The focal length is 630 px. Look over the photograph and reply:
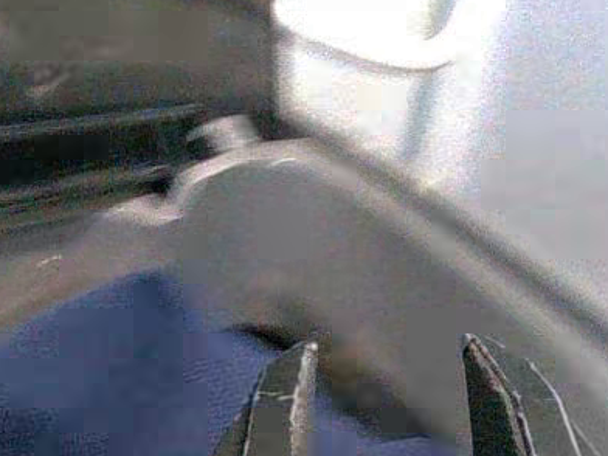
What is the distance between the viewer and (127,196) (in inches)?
11.09

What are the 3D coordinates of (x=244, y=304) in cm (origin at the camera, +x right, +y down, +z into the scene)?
(-3.0, 3.9, 32.0)

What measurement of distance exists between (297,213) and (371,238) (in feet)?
0.127

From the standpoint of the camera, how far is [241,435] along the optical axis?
0.266ft

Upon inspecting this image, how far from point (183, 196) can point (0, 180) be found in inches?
2.95

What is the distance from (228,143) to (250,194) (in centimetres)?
3.4

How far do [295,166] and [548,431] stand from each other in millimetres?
229

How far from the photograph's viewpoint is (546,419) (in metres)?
0.080

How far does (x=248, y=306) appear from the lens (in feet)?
1.056

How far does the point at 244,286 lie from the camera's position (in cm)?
31.5

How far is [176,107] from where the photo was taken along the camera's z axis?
0.987 ft

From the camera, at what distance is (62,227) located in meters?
0.270

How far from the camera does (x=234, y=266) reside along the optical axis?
0.309m

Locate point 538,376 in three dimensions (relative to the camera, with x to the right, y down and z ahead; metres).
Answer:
(0.034, 0.021, 0.088)

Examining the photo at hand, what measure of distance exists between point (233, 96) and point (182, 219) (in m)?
0.074

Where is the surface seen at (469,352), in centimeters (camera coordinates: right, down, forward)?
(2.7, 2.0, 10.0)

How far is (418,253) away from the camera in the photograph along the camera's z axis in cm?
29.7
